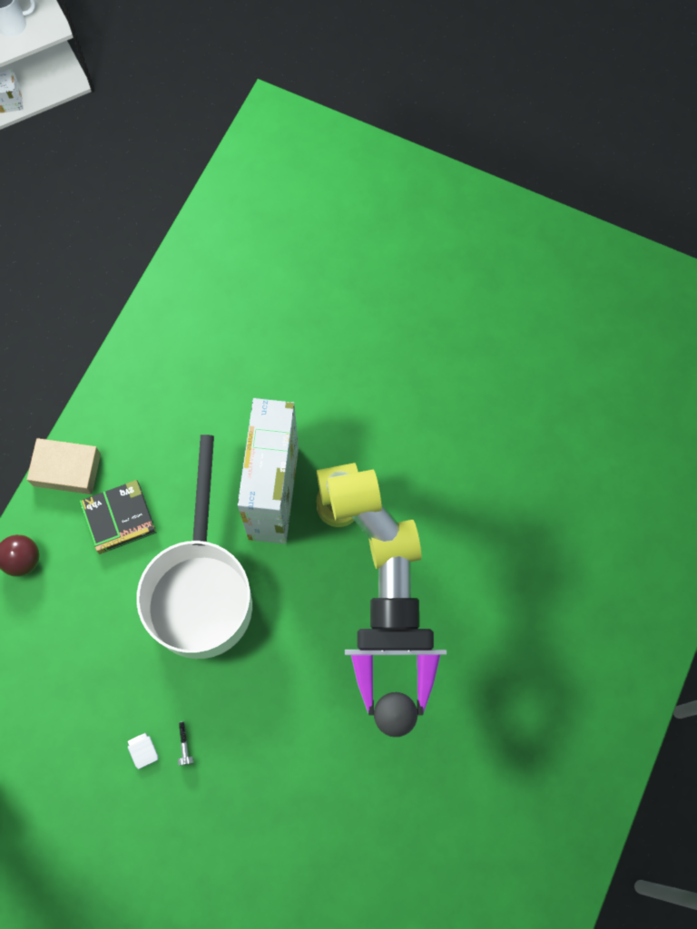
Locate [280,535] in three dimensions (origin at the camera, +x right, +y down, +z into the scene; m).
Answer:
(-0.107, 0.112, 1.709)

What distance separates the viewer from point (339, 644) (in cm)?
171.5

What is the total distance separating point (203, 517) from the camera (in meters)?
1.671

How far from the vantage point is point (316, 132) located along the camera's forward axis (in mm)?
1997

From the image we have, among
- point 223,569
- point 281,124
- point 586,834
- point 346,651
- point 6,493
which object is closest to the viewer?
point 346,651

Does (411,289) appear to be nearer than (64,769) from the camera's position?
No

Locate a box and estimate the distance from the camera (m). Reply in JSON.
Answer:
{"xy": [63, 466], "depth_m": 1.756}

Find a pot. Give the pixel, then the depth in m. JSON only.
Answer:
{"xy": [196, 585], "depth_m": 1.736}

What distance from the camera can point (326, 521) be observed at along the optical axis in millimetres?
1756

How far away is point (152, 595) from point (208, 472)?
0.225 metres

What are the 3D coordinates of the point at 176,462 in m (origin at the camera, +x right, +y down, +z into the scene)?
(-0.286, -0.004, 1.802)

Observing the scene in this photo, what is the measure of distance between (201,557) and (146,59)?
67.66 inches

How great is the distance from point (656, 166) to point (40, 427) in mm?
1703

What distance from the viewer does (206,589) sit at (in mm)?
1734

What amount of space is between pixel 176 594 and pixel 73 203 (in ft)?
4.667

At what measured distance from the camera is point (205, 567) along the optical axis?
5.725 feet

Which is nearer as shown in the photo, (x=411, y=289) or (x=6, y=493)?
(x=411, y=289)

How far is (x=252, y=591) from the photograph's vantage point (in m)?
1.739

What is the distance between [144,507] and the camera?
5.746 ft
